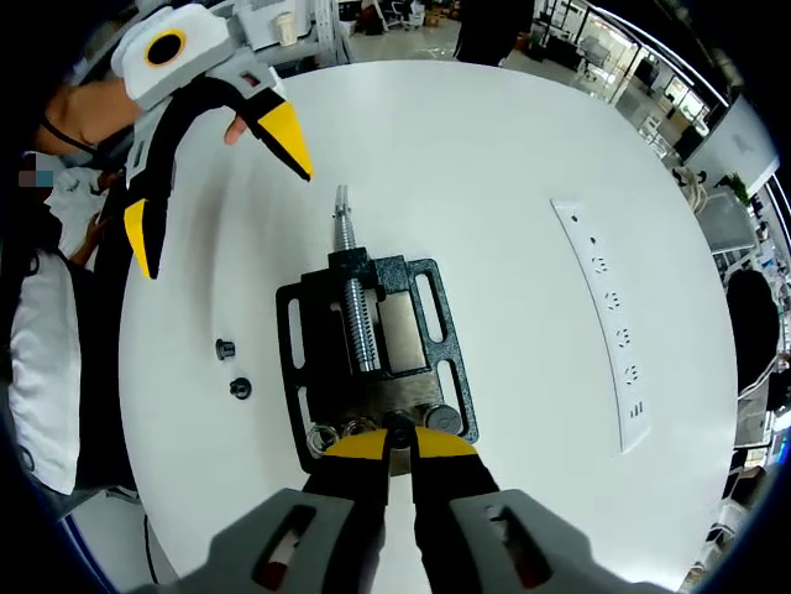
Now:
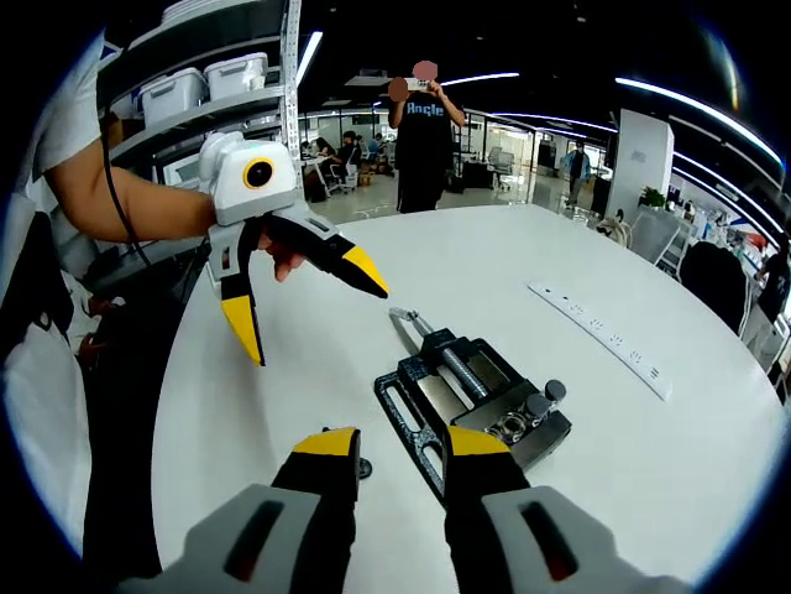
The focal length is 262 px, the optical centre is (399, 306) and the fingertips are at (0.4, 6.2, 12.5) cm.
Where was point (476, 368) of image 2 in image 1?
[388, 315]
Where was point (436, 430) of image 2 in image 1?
[317, 376]
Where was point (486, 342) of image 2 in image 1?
[437, 266]
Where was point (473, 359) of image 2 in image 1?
[393, 299]
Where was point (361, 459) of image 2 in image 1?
[240, 381]
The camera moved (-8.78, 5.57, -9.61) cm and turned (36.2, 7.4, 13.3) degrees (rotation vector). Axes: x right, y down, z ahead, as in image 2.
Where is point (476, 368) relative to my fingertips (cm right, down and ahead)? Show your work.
Match in image 1: (388, 315)
Lens distortion: small
Corrected for the turn = (388, 315) rotated by (-36.2, -7.4, -13.3) degrees = (372, 520)
Shift in y = 520 - 368 = 152 px
Pixels from centre = 520 - 306 = 214 px
Depth = (focal length * move down - pixels from centre * move ahead) / shift = (262 * 5.57 - 214 * (-9.61)) / 152 = (1459.34 - (-2056.54)) / 152 = 3515.88 / 152 = 23.1 cm
Right of the camera ≈ 7.2 cm
Down from the camera ≈ 5.8 cm
Offset = (right, down, depth) - fingertips = (7.2, 5.8, 23.1) - (0.4, 6.2, 12.5) = (6.8, -0.4, 10.6) cm
Is that point where the fingertips would close? no
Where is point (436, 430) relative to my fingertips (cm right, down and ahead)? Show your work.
Match in image 1: (317, 376)
Lens distortion: small
Corrected for the turn = (317, 376) rotated by (-36.2, -7.4, -13.3) degrees = (273, 690)
Shift in y = 690 - 430 = 260 px
Pixels from centre = 690 - 306 = 384 px
Depth = (focal length * move down - pixels from centre * move ahead) / shift = (262 * 5.57 - 384 * (-9.61)) / 260 = (1459.34 - (-3690.24)) / 260 = 5149.58 / 260 = 19.8 cm
Right of the camera ≈ 3.1 cm
Down from the camera ≈ 10.3 cm
Offset = (right, down, depth) - fingertips = (3.1, 10.3, 19.8) - (0.4, 6.2, 12.5) = (2.7, 4.1, 7.3) cm
Is that point where the fingertips would close? no
